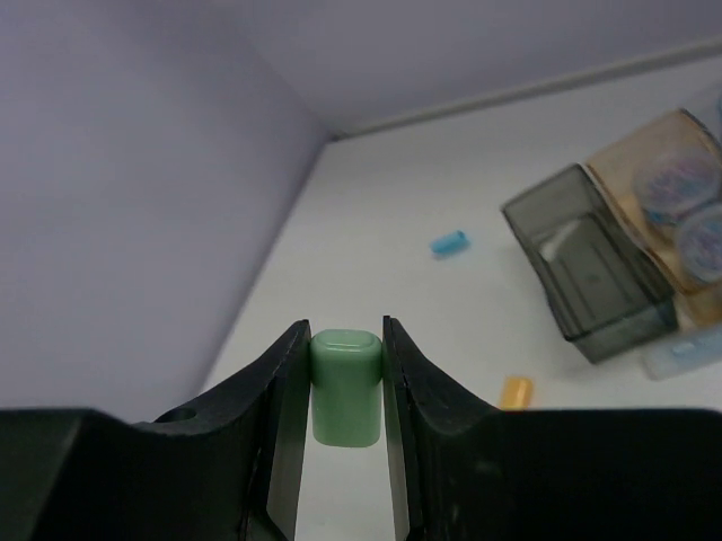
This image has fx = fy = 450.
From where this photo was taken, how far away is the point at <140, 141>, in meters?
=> Approximately 0.651 m.
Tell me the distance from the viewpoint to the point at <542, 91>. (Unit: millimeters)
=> Estimated at 591 mm.
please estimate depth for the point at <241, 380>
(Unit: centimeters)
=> Roughly 9.4 cm from the viewpoint.
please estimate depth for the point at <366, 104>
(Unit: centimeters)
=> Estimated at 79.0 cm.
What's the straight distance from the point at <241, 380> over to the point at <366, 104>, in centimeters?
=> ~76.8 cm
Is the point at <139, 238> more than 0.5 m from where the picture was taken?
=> Yes.
